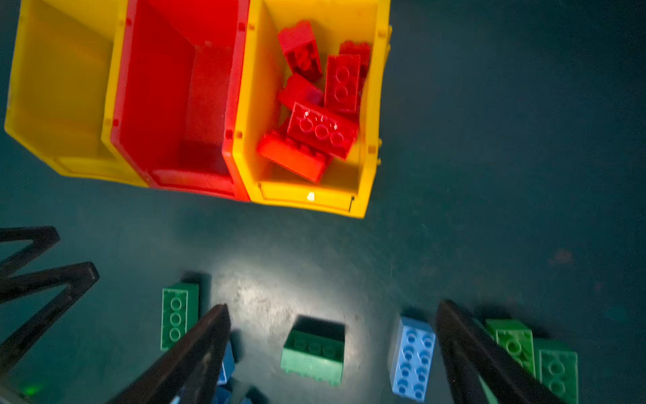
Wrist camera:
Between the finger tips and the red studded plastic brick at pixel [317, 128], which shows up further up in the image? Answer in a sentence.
The red studded plastic brick at pixel [317, 128] is further up in the image.
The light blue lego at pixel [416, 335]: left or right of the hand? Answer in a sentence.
The light blue lego at pixel [416, 335] lies to the gripper's right.
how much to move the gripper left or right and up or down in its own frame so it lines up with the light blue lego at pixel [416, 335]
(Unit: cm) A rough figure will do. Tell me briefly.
Move the gripper 9 cm right and 14 cm down.
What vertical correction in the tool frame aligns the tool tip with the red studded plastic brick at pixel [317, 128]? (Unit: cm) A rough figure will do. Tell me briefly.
It's 4 cm up.
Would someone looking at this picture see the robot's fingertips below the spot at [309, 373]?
No.
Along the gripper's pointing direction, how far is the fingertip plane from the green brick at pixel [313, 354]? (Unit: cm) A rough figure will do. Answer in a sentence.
For the fingertips to be even with the green brick at pixel [313, 354], the arm must advance 7 cm.
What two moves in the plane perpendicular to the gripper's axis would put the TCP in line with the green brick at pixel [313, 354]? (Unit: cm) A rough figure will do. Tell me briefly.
Shift 1 cm left and 16 cm down.
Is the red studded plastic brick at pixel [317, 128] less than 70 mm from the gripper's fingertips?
No.
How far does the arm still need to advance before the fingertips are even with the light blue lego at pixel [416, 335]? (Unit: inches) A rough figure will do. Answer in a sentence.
Moving straight along its axis, the tool tip reaches the level of the light blue lego at pixel [416, 335] after 3 in.
